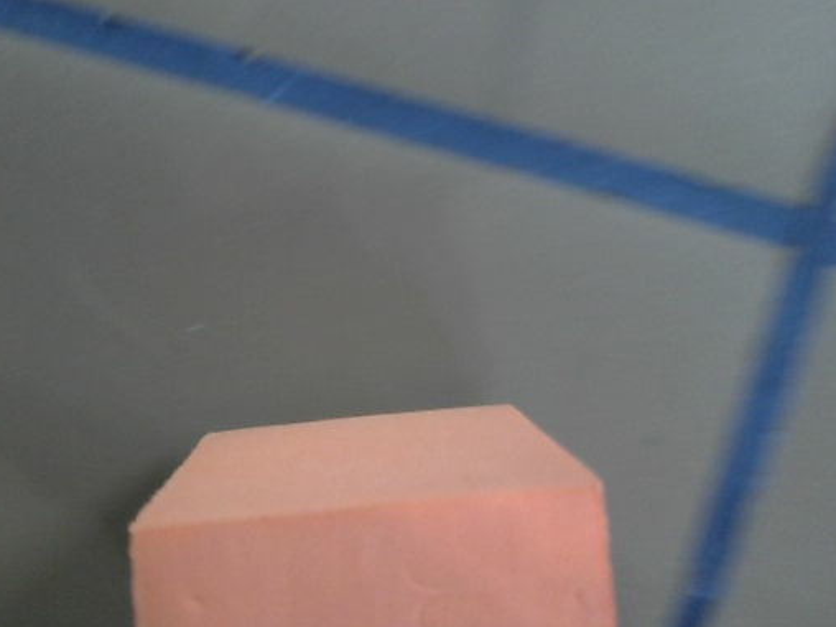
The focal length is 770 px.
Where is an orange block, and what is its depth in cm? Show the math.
Position in the image: (423, 547)
Edges: (132, 544), (608, 544)
Apparent span = 608 - 132 = 476 px
Actual span ≈ 6.3 cm
Depth = focal length · actual span / apparent span = 770 · 6.3 / 476 = 10.2 cm
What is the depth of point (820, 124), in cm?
16.7
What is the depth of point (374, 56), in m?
0.169
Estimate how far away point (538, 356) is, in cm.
17.1
